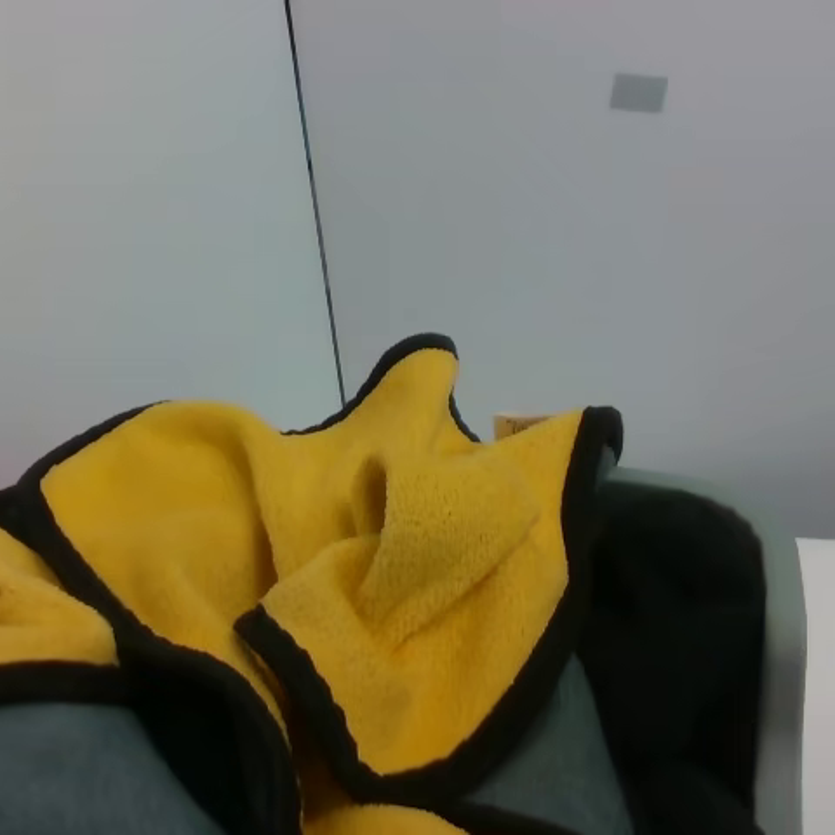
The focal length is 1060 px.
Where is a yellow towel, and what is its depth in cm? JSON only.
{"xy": [360, 578], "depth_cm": 28.0}
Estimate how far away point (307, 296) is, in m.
0.656
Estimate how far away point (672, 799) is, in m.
0.248
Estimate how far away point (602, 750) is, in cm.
25.4
